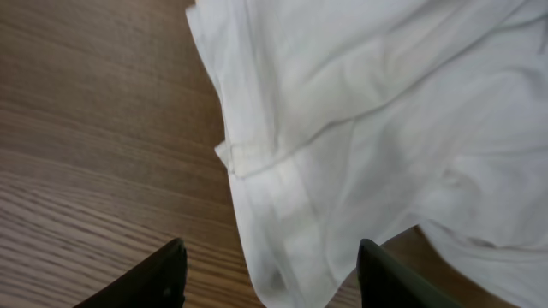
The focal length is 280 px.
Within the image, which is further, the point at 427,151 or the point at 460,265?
the point at 460,265

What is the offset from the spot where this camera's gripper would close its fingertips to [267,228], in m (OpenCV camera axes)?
(-0.004, 0.018, 0.100)

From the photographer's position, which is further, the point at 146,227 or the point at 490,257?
the point at 490,257

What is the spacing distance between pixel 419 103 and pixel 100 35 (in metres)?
0.222

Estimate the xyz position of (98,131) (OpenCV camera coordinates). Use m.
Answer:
(-0.114, -0.015, 0.180)

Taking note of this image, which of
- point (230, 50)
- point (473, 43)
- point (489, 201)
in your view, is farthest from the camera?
point (489, 201)

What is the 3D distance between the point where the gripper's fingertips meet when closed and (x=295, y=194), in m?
0.100

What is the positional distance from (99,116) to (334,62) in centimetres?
16.0

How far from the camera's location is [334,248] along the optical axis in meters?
0.204

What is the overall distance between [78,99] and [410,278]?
0.662 ft

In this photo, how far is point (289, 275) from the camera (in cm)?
20.6

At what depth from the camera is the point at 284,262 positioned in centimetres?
20.3

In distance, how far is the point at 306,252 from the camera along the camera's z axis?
0.662 ft

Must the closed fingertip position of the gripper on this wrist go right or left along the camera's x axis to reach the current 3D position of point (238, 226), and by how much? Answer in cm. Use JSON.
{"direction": "left", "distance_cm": 2.5}

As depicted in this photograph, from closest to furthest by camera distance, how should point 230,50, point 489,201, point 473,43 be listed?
1. point 230,50
2. point 473,43
3. point 489,201

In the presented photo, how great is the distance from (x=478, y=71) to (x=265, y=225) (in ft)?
0.647

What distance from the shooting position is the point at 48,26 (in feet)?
0.545

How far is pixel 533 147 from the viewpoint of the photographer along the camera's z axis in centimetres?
22.7

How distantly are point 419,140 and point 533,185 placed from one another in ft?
0.381

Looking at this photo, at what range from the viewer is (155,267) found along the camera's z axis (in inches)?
2.85

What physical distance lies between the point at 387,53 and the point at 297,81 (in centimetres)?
6.9

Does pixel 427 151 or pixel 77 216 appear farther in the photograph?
pixel 427 151

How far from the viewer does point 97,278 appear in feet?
0.639

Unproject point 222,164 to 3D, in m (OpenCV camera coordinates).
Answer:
(-0.037, 0.007, 0.194)

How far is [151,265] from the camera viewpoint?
0.238ft

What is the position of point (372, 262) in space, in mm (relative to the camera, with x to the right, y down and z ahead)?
(29, 32, 82)

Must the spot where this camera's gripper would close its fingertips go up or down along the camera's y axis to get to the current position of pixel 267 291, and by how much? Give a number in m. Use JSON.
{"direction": "down", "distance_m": 0.071}
